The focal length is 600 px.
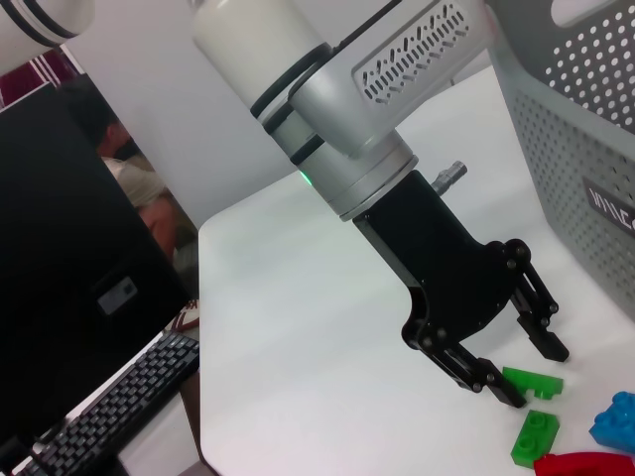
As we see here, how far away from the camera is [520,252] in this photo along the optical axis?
324 mm

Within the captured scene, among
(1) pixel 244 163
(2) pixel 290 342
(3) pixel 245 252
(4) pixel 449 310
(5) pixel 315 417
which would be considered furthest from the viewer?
(1) pixel 244 163

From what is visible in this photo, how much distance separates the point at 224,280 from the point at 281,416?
0.22 meters

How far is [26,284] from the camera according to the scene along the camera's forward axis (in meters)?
0.69

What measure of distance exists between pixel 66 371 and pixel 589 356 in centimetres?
62.6

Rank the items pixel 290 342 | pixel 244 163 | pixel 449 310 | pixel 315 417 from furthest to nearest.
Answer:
pixel 244 163 > pixel 290 342 > pixel 315 417 > pixel 449 310

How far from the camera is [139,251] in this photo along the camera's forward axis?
780 millimetres

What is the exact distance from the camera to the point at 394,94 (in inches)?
10.83

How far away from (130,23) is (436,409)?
54.7 centimetres

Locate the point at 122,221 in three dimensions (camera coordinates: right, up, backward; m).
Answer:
(-0.250, 0.025, -0.752)

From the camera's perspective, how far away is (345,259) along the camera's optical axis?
55.9 cm

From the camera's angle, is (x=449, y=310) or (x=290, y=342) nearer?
(x=449, y=310)

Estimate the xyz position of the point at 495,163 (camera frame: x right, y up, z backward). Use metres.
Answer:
(0.162, 0.074, -0.568)

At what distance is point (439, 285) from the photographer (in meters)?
0.32

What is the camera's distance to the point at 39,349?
72.2 cm

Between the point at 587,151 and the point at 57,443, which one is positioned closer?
the point at 587,151

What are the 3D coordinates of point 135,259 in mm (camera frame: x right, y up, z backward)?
(-242, -23, -777)

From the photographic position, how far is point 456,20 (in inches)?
10.84

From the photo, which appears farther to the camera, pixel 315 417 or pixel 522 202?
pixel 522 202

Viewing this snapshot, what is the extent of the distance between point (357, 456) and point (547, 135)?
228 mm

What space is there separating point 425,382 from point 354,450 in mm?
65

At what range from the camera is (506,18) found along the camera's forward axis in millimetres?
415

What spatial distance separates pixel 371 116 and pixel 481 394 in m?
0.20
